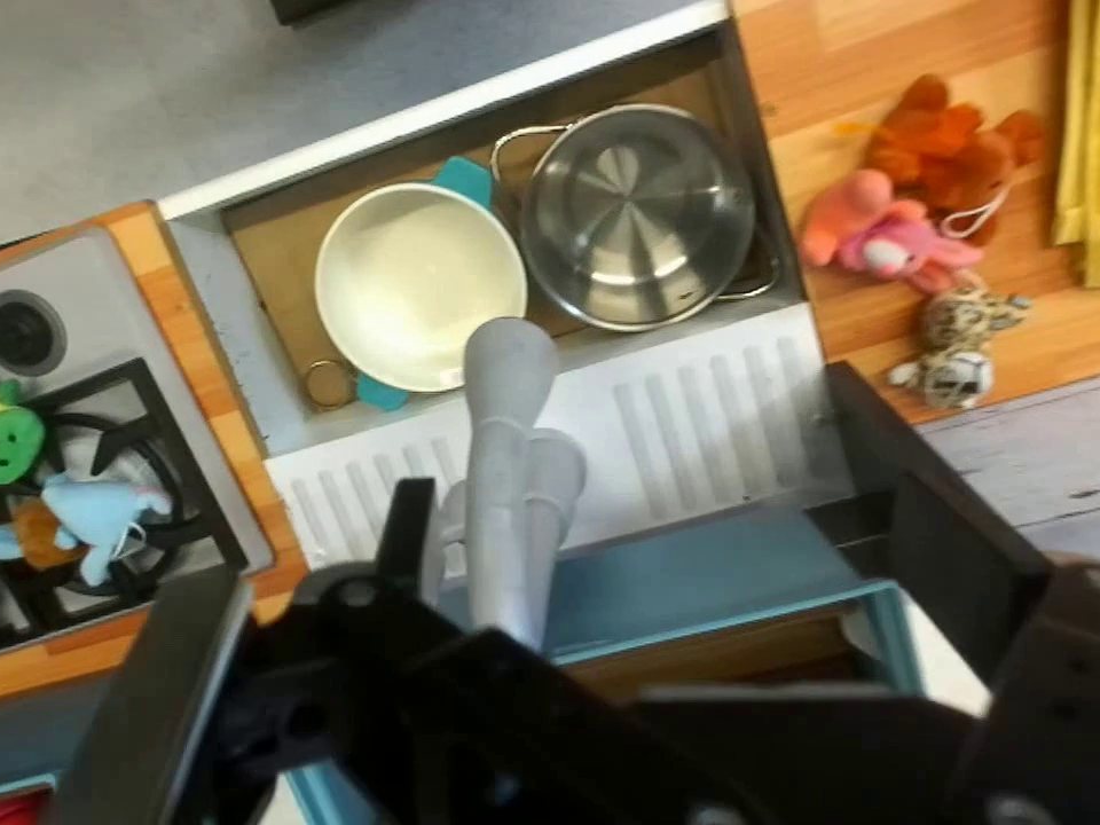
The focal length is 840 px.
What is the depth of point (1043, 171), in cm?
40.5
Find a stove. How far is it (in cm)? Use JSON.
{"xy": [97, 299], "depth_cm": 47.0}
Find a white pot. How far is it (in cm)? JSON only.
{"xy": [417, 287], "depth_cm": 55.2}
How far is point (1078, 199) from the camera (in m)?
0.392
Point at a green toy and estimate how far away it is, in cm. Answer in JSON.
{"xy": [7, 444], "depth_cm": 45.4}
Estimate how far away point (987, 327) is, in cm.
40.9
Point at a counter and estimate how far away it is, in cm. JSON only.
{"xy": [817, 59], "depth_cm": 41.2}
